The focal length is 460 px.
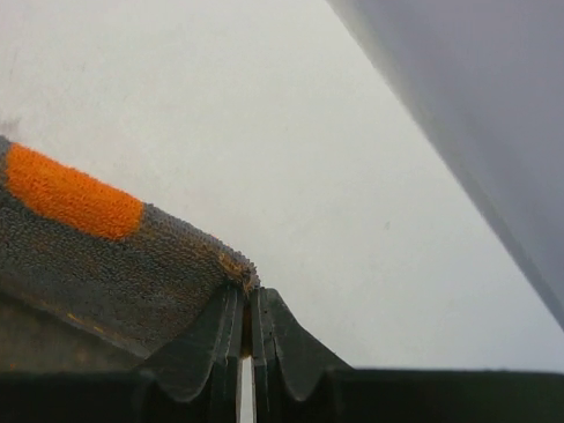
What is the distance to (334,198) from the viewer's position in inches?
12.07

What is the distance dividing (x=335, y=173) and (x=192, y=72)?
11.4 cm

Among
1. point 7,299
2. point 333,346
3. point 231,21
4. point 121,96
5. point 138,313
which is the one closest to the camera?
point 138,313

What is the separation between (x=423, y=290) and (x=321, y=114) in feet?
0.466

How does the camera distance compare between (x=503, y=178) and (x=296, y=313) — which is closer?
(x=296, y=313)

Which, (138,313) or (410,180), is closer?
(138,313)

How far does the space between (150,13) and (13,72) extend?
90mm

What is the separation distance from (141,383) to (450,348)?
328 mm

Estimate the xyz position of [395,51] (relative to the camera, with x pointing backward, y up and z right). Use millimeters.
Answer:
(-389, 132, 93)

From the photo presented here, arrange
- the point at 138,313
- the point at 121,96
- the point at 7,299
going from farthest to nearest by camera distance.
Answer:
1. the point at 121,96
2. the point at 7,299
3. the point at 138,313

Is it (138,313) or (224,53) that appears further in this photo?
(224,53)

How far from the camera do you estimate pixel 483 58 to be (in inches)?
14.15

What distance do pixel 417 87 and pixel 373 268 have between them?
173 mm

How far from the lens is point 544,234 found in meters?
0.407

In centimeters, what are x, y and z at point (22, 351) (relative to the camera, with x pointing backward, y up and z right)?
(-18.2, -6.0, -11.0)

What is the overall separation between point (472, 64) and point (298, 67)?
0.144m

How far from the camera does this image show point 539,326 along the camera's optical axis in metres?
0.380

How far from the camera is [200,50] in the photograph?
28.3 centimetres

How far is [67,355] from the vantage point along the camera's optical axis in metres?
0.190

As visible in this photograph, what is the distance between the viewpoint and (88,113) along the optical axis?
0.773ft

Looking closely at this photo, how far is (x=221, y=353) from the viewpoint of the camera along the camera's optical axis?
0.281 feet

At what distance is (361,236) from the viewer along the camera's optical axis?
0.309m

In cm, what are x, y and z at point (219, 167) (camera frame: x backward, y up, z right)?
(-26.8, 2.6, -3.7)
